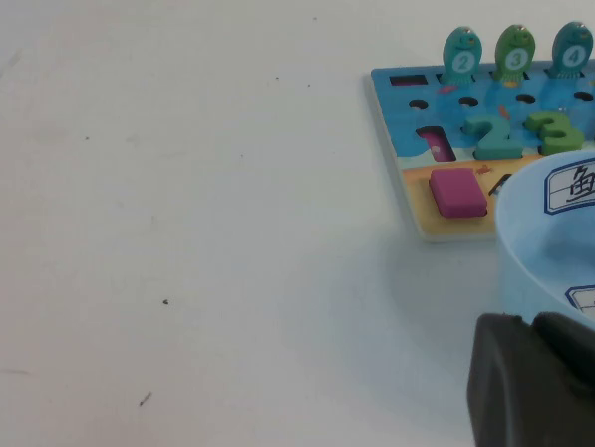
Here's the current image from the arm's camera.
Operator: Distance of the spot at pixel (500, 21) from the lens?
Robot: 581mm.
Operator: Where in the image can you see the blue bowl?
Robot: (534, 254)
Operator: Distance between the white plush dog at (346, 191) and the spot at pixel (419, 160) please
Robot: No white plush dog in view, so I can't say.
